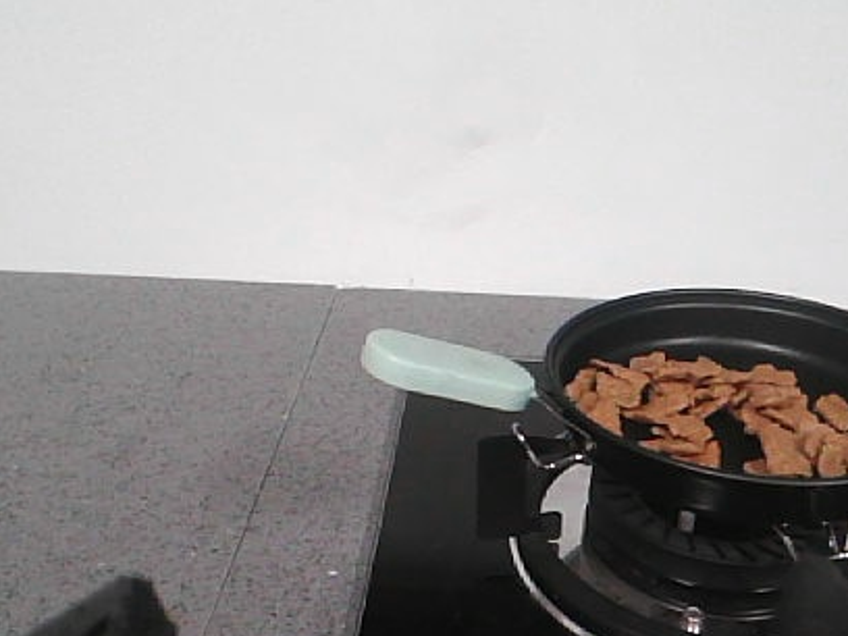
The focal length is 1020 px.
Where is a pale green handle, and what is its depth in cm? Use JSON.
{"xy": [410, 362], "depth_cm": 34.8}
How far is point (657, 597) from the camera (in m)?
0.409
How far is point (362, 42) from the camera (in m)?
0.604
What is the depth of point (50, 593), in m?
0.421
